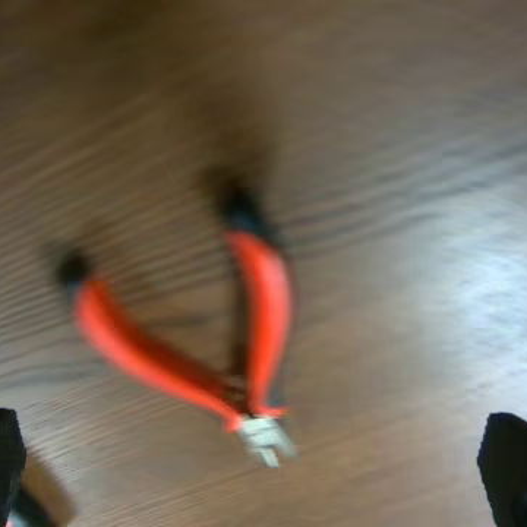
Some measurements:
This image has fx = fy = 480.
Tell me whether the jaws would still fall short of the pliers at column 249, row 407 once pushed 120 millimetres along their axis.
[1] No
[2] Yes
1
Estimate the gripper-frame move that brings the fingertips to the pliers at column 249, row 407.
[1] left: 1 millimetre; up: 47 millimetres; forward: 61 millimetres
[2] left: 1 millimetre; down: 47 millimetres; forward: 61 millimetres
2
